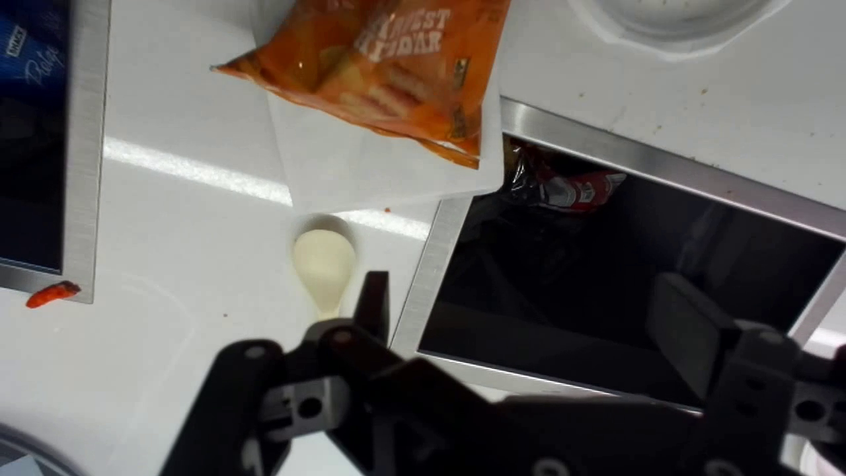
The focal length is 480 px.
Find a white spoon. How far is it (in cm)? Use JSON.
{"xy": [324, 253], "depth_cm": 29.5}
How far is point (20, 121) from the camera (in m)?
0.254
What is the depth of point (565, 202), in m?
0.561
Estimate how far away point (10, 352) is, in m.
0.307
